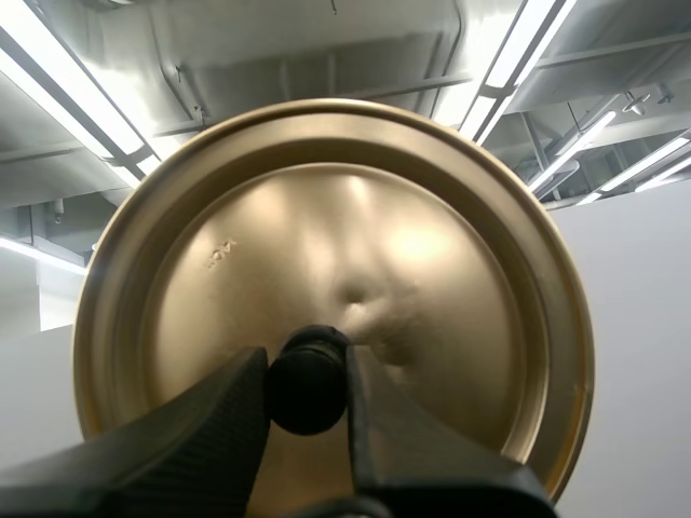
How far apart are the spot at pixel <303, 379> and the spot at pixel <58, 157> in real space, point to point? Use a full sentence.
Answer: The estimated distance from the spot at pixel <58, 157> to the spot at pixel <303, 379> is 2.91 m.
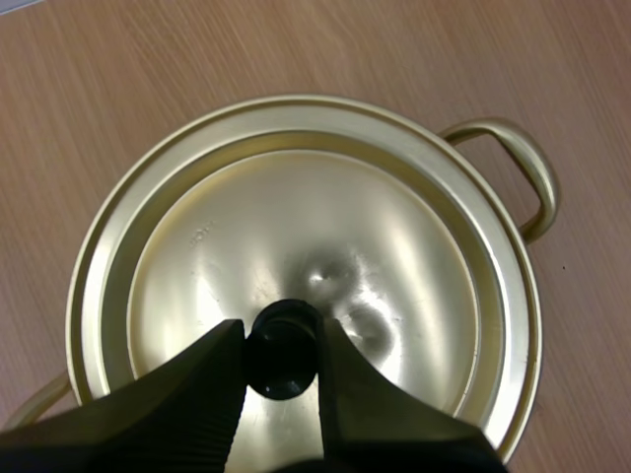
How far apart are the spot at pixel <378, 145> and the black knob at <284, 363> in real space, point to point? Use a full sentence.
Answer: The estimated distance from the black knob at <284, 363> to the spot at pixel <378, 145> is 0.09 m.
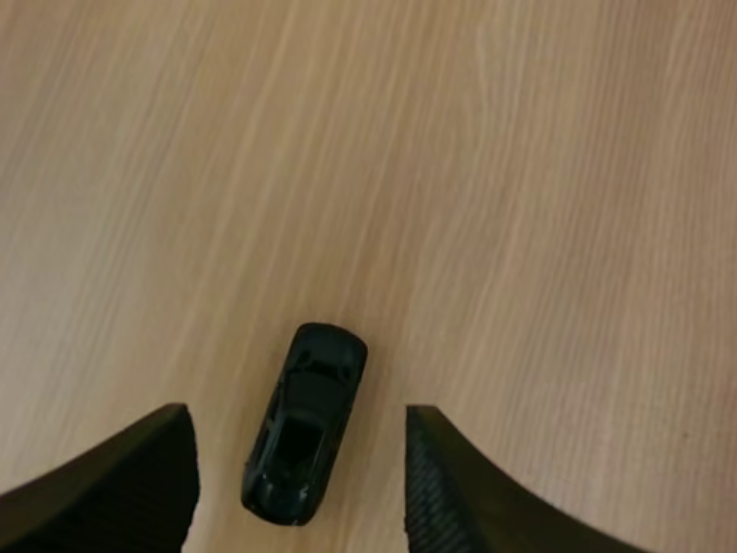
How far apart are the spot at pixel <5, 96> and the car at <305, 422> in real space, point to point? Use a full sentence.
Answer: The estimated distance from the car at <305, 422> to the spot at pixel <5, 96> is 0.17 m.
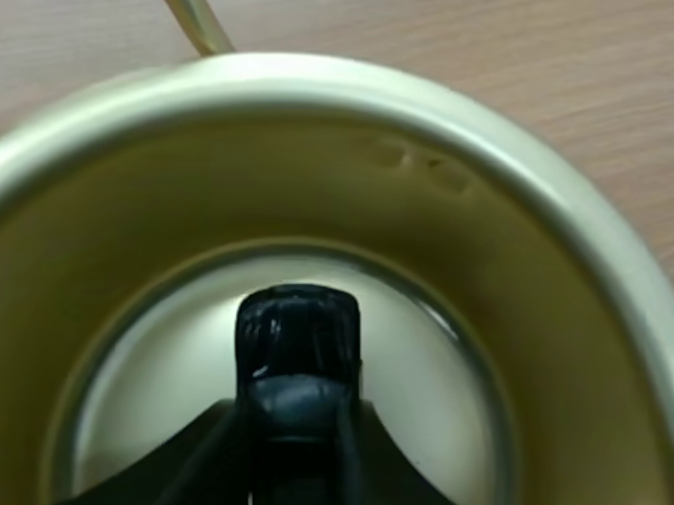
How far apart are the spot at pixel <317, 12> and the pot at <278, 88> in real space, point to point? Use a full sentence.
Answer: The estimated distance from the pot at <278, 88> to the spot at pixel <317, 12> is 0.10 m.
